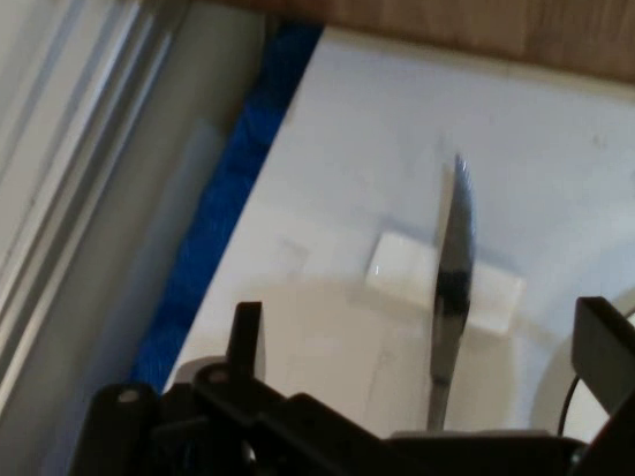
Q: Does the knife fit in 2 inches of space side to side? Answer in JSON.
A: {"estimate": true}
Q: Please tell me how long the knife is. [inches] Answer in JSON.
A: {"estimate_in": 5.3}
